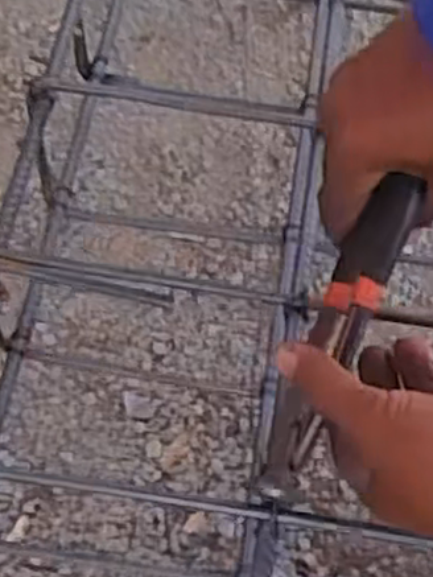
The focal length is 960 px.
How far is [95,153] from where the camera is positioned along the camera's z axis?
0.924 metres

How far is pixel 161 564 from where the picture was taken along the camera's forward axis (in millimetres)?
701

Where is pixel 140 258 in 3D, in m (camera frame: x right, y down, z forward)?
(-0.068, -0.027, 0.862)

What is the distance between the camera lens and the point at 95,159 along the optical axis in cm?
92.1

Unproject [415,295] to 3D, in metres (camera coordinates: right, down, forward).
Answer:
(0.170, 0.006, 0.813)

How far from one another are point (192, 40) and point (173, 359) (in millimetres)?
382

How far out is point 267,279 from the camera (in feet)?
2.785

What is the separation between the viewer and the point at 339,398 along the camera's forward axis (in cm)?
38.7

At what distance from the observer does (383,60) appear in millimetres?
445

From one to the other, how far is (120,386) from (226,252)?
0.530ft

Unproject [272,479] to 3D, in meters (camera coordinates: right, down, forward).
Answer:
(0.025, 0.087, 0.428)

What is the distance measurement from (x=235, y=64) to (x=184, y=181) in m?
0.167

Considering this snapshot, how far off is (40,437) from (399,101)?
45.0 centimetres

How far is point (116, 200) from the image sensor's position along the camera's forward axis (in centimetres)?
89.4

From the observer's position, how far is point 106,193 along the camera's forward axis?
2.943 ft

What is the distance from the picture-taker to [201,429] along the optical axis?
0.762 m
